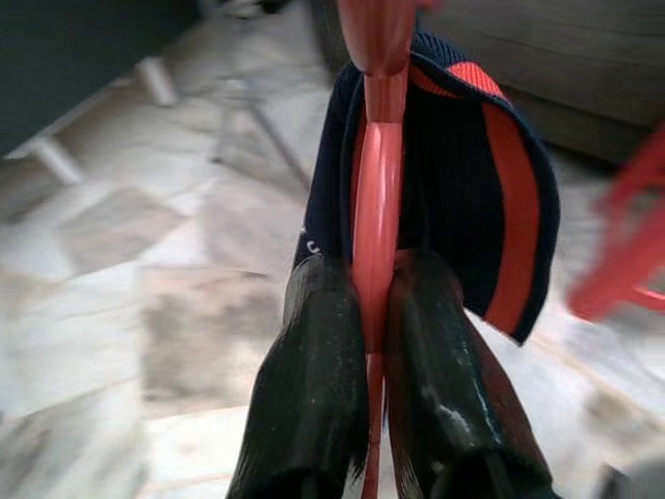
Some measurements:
Input: Figure out whether the spot at column 615, row 287 or the spot at column 367, row 412 is nearer the camera.
Output: the spot at column 367, row 412
Input: What is the distance between the spot at column 358, row 61 and the spot at column 141, row 371, measured point to point, in centimeters? A rough figure will do.
Output: 93 cm
Input: the depth at the spot at column 50, row 435, in centimeters? A rough figure will do.
Output: 82 cm
Input: Need the camera-distance difference: the spot at column 141, row 371 minus the spot at column 358, row 61. Report lengths in centimeters. A rough figure will do.
Output: 79 cm
Input: How far does the camera sit from the spot at column 152, row 449, in centimeters? A rough figure will do.
Output: 79 cm
Input: I want to know how far the spot at column 608, row 318 is from the camera. Report lengths in centimeters. A rough figure will do.
Output: 87 cm
